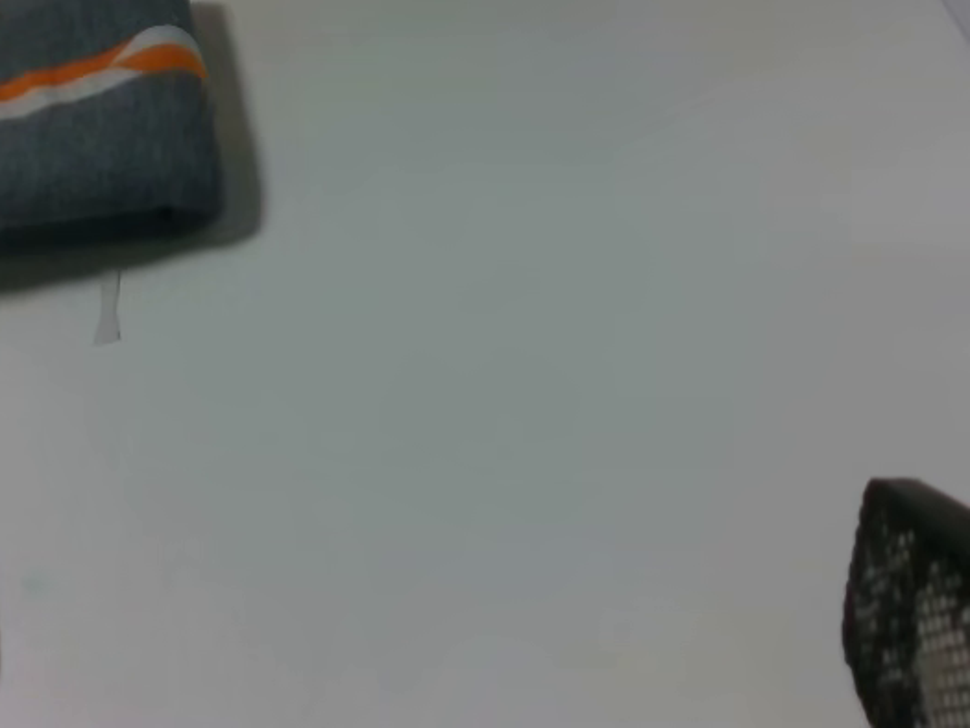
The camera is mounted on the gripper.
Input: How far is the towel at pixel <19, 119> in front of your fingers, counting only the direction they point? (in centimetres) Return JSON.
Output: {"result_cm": 39.4}
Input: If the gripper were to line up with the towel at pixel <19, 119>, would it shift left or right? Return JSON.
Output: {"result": "left"}
